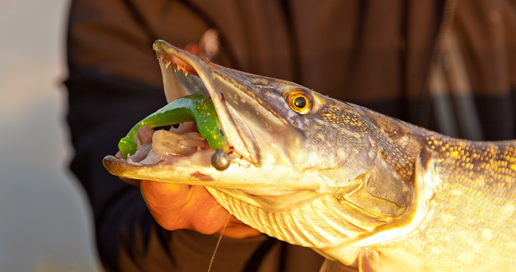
Prompt: Give me the range from the camera to the green soft plastic lure near (178, 115). I need it in centimeters. Use a full sentence.
Response: From the lens, the green soft plastic lure near (178, 115) is about 37.5 cm away.

Prompt: What distance is point (186, 124) from the camera at (centimeters)? Tell me briefly.
Response: The camera depth at point (186, 124) is 38.6 cm.

Prompt: Depth to point (504, 185), please. I need it in centimeters. Tell me briefly.
Response: The camera's distance to point (504, 185) comes out to 43.8 cm.

